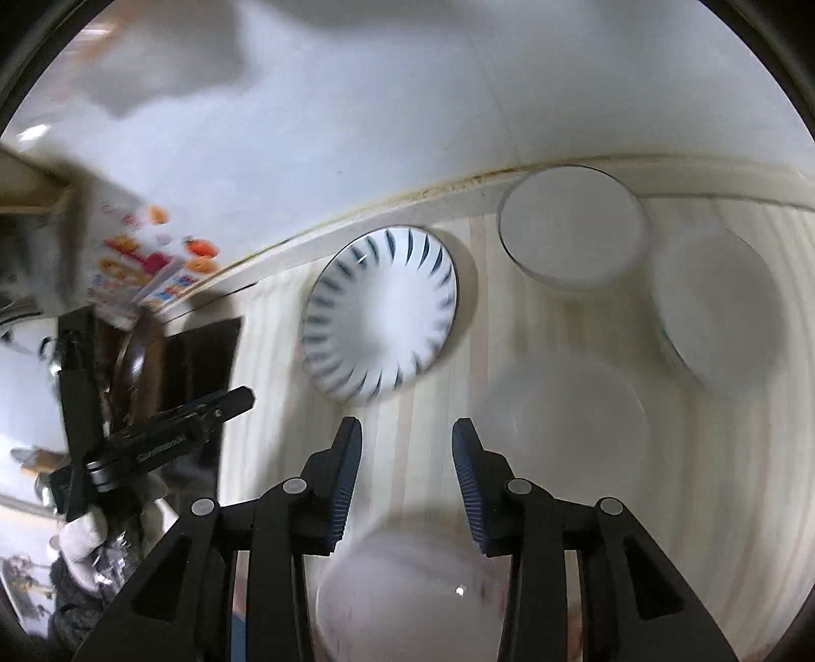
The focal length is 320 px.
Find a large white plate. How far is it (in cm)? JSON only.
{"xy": [380, 309], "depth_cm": 32.3}
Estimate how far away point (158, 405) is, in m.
0.339
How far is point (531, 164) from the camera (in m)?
0.225
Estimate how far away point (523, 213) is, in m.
0.211
